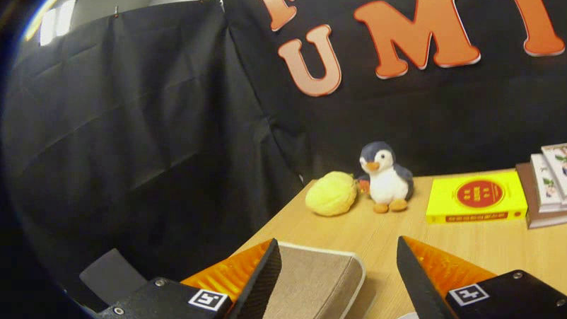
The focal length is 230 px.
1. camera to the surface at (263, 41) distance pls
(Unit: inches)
roughly 40.5 inches
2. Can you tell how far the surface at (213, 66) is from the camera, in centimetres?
roughly 114.4 centimetres
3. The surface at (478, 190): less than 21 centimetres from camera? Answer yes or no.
no
